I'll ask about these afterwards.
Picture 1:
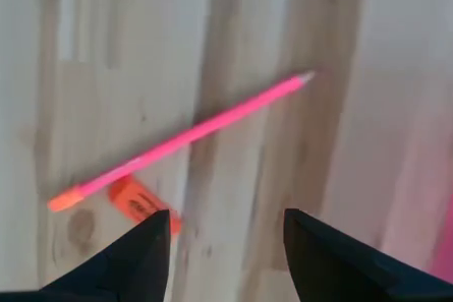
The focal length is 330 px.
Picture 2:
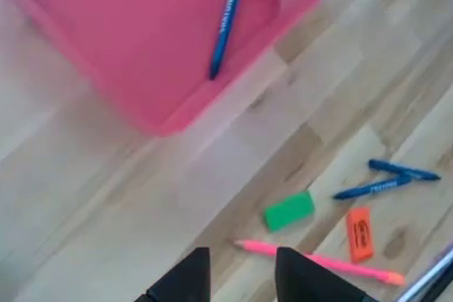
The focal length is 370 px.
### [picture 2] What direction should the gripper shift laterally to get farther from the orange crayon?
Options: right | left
left

